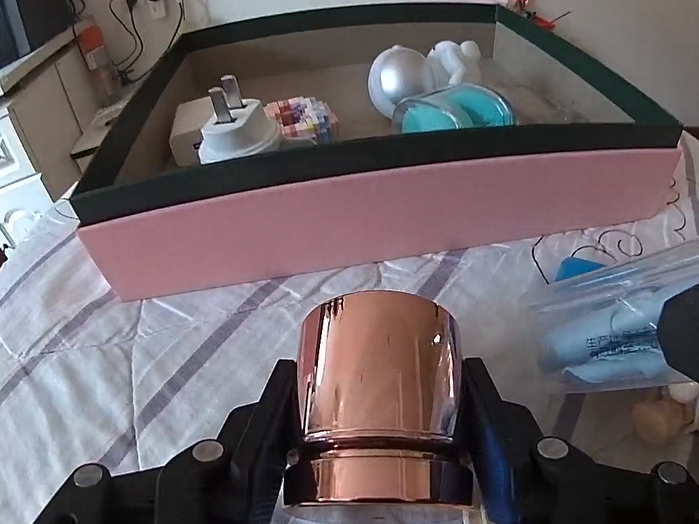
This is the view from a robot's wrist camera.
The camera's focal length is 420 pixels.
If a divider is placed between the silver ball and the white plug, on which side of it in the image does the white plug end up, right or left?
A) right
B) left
B
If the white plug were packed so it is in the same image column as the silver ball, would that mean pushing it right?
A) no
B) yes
B
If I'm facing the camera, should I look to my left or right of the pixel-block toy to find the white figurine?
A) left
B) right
A
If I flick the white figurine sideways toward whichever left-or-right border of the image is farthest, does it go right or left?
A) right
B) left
B
